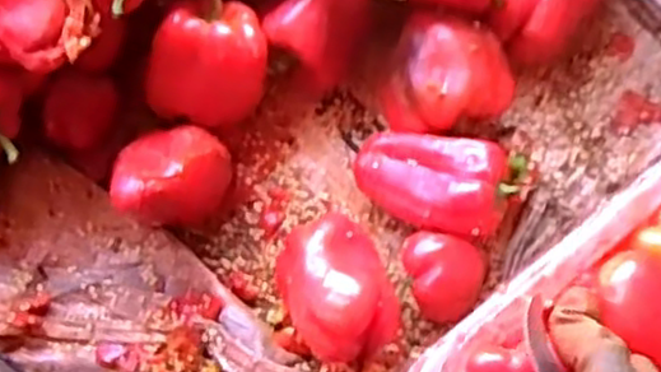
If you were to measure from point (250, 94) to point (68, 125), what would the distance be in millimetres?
169

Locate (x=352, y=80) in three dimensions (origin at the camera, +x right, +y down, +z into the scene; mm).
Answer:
(19, -100, 855)

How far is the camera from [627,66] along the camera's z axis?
0.866 meters

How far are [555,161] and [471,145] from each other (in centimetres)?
11.8

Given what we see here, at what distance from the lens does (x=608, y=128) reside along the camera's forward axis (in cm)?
85.1

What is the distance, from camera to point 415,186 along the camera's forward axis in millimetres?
763

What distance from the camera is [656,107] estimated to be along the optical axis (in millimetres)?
856

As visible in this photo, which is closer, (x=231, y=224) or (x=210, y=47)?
(x=210, y=47)

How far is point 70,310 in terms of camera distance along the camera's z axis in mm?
784

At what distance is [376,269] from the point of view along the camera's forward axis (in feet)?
2.398

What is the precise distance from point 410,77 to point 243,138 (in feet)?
0.543

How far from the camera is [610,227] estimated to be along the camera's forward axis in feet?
1.707

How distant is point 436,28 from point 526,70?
122mm

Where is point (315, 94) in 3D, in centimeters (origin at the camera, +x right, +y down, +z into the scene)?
(-1.6, -8.6, 84.7)

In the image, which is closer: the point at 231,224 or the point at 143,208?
the point at 143,208

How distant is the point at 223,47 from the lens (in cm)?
74.6

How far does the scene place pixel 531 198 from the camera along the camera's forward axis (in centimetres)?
82.3

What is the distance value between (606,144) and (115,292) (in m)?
0.464

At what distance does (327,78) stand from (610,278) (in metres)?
0.394

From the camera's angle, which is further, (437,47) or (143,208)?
(437,47)

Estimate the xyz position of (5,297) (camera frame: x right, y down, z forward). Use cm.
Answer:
(-28.8, 9.9, 76.8)
